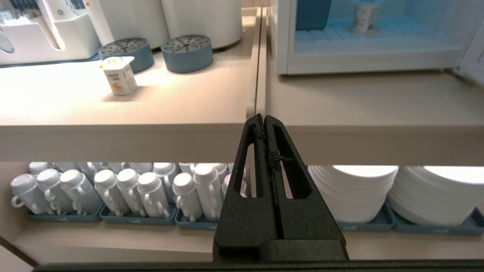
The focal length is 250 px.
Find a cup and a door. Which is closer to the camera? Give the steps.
Cup: pixel (117, 75), depth: about 47.6 cm
Door: pixel (470, 56), depth: about 43.2 cm
Compare the depths: 43.2 < 47.6
Closer: door
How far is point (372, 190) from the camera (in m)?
0.65
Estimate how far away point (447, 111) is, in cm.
39.6
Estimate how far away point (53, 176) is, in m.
0.79
